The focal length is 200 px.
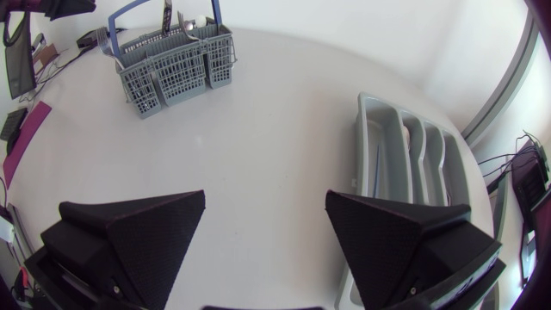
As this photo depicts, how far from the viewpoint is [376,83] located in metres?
0.470

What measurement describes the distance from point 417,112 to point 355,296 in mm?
483

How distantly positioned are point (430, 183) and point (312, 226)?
26.9cm

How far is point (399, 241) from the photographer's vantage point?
4.4 cm

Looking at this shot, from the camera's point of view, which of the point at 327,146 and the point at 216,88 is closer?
the point at 327,146

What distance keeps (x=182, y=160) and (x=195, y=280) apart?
17.9cm

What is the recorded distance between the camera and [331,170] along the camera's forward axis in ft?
0.972

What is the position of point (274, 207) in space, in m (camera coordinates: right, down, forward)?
(0.009, 0.084, 0.257)

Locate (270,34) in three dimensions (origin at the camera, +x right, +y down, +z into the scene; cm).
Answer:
(1.1, -37.9, 59.2)

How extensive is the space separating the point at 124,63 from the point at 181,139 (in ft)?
0.650

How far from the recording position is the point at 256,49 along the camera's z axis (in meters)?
0.511

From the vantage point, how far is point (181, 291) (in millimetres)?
175

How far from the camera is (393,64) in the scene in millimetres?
550

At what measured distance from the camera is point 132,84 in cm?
25.8

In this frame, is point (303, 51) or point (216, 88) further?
point (303, 51)

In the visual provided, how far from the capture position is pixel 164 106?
0.353 meters

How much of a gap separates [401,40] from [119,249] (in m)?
0.756

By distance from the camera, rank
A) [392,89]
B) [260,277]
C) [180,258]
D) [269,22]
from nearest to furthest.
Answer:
[180,258], [260,277], [392,89], [269,22]

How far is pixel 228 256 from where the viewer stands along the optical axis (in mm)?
212

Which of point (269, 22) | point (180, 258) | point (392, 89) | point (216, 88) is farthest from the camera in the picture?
point (269, 22)

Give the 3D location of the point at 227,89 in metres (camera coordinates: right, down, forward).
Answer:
(-0.084, -0.118, 0.394)

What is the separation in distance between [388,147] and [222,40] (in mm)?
362

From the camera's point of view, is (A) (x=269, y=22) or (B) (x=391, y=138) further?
(A) (x=269, y=22)
